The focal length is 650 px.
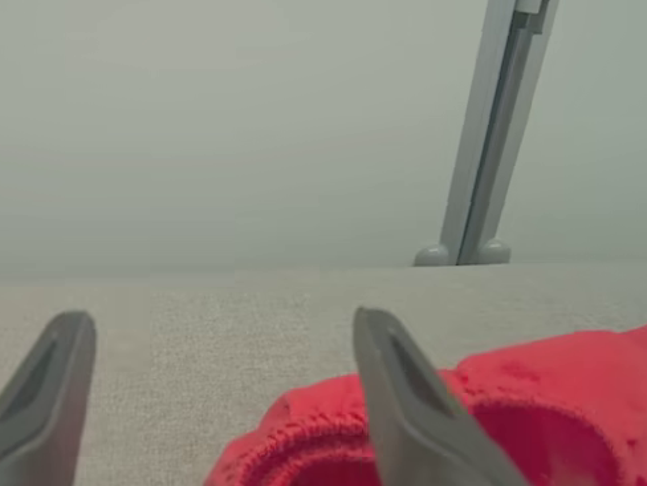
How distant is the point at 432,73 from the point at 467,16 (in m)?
0.061

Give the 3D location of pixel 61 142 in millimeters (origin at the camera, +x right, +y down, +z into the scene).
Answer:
(-256, -100, 616)

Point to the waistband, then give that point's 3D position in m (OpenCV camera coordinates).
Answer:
[288, 469], at (-0.010, 0.065, 0.184)

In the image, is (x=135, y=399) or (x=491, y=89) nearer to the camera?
(x=135, y=399)

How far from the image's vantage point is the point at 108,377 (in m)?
0.302

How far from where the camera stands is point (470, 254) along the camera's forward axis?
0.811m

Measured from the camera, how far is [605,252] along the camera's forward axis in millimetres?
846

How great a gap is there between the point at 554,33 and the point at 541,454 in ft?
1.968

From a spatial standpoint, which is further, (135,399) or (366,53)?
(366,53)

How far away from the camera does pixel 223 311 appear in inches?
14.57

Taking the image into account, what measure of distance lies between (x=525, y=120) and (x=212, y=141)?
1.118 feet

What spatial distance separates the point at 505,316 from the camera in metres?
0.388

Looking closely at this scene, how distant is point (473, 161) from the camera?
74.8 centimetres

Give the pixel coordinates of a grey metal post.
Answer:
[525, 29]

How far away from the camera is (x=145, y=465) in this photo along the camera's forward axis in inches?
9.87

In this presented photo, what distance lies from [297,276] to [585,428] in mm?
248

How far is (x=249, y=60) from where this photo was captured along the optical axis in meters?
0.632

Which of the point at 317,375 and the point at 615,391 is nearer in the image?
the point at 615,391

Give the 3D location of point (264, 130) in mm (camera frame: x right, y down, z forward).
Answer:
(-60, -115, 666)
